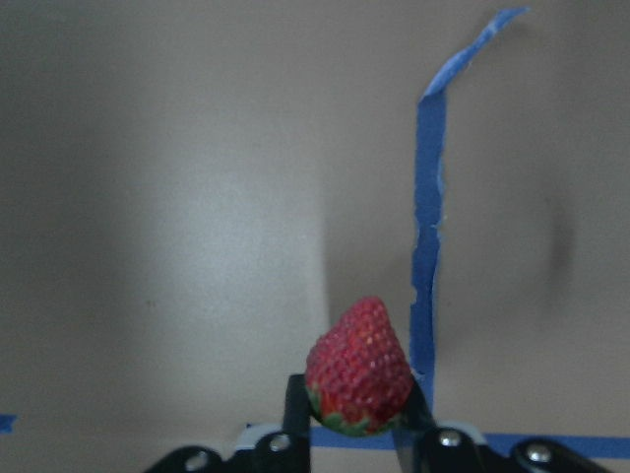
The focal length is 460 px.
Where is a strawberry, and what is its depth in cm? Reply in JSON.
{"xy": [359, 381], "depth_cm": 12.7}
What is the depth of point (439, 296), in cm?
17.1
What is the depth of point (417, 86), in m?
0.153
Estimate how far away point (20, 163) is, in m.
0.174
